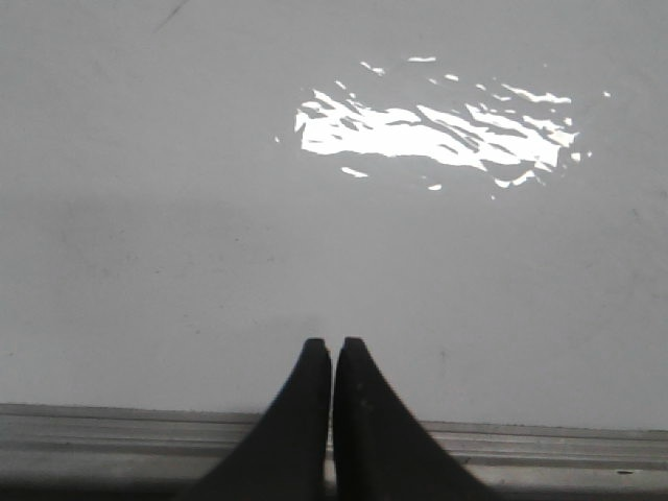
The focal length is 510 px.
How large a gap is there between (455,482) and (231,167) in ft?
0.415

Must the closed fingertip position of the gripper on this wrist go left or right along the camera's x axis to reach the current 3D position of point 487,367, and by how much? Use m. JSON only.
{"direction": "right", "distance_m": 0.050}

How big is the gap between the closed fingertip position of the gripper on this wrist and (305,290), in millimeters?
51

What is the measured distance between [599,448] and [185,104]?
17.3cm

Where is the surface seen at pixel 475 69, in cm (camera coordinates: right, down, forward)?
(5.1, -5.8, 18.7)

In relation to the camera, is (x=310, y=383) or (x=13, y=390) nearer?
(x=310, y=383)

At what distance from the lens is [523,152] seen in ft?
0.611

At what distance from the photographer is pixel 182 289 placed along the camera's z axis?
0.160 meters

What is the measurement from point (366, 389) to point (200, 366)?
0.082 m

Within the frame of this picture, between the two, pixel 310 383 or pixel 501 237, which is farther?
pixel 501 237

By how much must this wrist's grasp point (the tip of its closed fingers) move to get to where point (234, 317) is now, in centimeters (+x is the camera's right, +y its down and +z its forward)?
(-3.1, -0.6, 4.4)

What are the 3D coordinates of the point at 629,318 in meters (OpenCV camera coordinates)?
(0.100, 0.030, 0.177)

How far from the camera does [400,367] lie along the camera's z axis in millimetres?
164

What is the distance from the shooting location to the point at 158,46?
0.172 m

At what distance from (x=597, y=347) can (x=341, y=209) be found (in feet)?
0.318

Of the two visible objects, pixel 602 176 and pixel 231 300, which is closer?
pixel 231 300

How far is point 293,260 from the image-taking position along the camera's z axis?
16.6cm

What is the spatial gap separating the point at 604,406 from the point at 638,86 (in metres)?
0.117

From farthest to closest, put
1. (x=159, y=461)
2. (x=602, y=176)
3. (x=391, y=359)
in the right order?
(x=602, y=176)
(x=391, y=359)
(x=159, y=461)

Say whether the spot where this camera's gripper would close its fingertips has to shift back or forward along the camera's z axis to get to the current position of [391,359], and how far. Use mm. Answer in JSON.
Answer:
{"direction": "forward", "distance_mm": 48}

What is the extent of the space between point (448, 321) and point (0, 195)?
0.145m

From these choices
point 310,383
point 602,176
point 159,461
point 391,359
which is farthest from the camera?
point 602,176

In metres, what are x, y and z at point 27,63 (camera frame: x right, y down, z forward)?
(-0.097, -0.053, 0.165)

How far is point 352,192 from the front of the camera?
0.173m

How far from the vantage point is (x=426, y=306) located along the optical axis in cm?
16.9

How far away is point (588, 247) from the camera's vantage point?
18.0 cm

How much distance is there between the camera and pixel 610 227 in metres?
0.182
